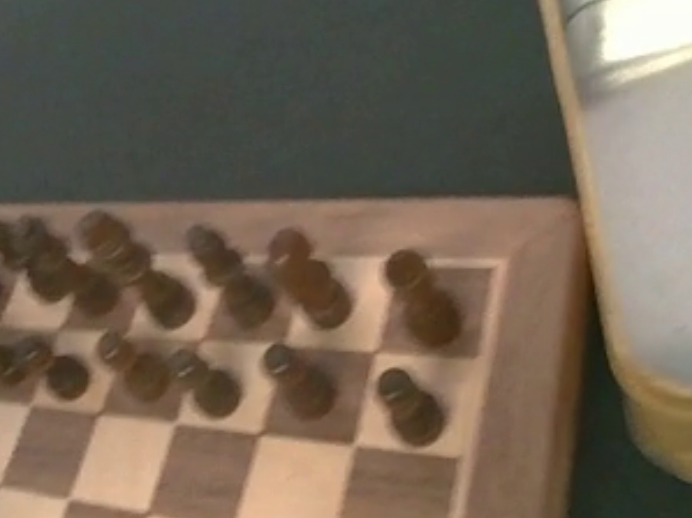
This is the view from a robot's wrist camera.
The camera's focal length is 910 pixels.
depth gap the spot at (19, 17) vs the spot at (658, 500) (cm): 24.1
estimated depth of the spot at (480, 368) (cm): 25.7
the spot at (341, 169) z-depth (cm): 34.6
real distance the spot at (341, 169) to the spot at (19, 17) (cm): 24.7
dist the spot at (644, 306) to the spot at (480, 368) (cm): 5.7
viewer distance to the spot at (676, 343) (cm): 26.6
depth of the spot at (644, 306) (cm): 27.6
